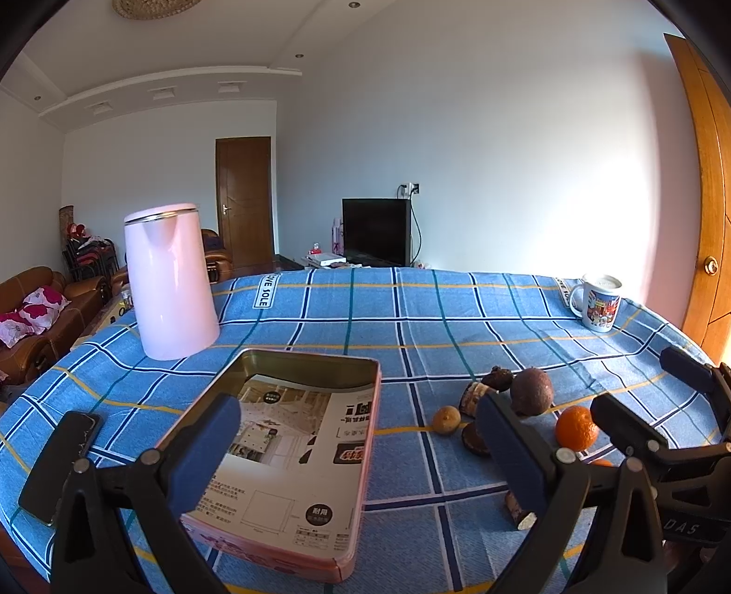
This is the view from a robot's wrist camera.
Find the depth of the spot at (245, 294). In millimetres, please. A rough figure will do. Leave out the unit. 494
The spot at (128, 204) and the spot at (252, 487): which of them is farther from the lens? spot at (128, 204)
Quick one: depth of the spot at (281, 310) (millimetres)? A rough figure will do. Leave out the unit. 471
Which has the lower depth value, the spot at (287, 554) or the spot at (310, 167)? spot at (287, 554)
